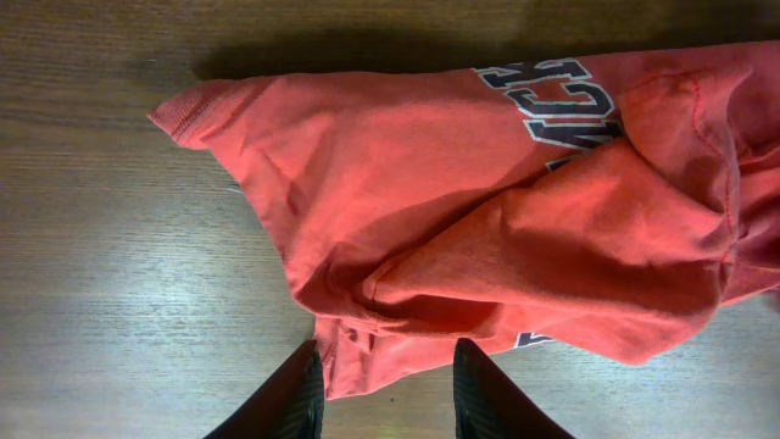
gripper advance to level with the red cloth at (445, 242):
9 centimeters.
left or right from the fingertips to the red cloth:
Right.
